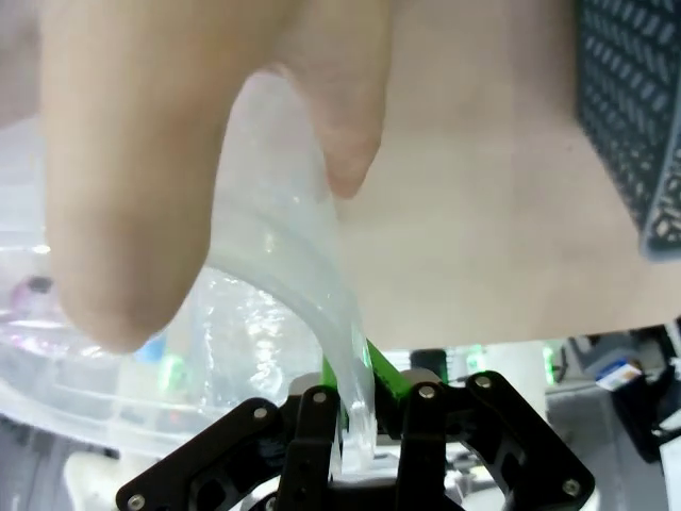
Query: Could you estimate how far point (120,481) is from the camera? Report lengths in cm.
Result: About 60.1 cm
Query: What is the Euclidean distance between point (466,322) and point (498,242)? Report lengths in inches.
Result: About 5.2 in
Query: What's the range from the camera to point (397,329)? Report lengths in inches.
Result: About 17.8 in
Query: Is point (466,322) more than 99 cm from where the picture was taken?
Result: No
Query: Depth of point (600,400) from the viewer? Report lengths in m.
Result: About 2.377 m
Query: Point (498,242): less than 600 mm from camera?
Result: Yes
